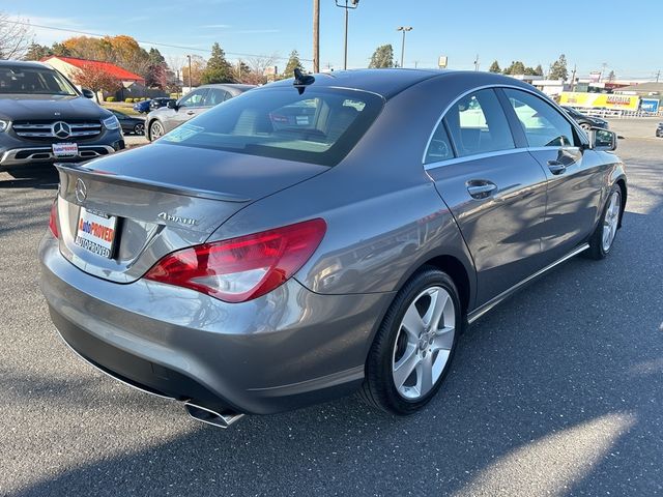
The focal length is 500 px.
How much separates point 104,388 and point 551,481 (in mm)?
2152

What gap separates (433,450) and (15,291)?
10.4ft

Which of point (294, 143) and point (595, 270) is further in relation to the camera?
point (595, 270)

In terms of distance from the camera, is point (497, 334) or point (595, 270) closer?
point (497, 334)

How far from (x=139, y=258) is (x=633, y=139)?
25612mm

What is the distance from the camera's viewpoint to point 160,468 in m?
2.06

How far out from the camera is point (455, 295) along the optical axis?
2564 millimetres

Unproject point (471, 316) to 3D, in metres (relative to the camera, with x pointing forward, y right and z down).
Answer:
(2.81, 0.79, 0.38)

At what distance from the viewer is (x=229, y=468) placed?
208cm

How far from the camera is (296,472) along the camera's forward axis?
2.07 m

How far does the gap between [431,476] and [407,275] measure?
84 centimetres

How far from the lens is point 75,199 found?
2186 mm

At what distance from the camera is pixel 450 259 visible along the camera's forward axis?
2.50 m

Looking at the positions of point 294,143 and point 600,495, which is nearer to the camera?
point 600,495

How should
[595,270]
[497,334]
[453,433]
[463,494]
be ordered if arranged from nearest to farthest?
[463,494]
[453,433]
[497,334]
[595,270]

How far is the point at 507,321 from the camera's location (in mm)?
3492

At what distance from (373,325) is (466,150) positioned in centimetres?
125

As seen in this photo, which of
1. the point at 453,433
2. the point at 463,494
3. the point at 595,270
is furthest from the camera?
the point at 595,270

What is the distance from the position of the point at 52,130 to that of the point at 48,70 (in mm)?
2263

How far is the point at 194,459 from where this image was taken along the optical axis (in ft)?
6.97

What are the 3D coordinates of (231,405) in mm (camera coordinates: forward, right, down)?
(1840, -368, 578)

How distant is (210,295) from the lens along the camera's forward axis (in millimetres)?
1732

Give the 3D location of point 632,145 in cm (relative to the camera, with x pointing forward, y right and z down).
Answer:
(1884, 1134, -389)
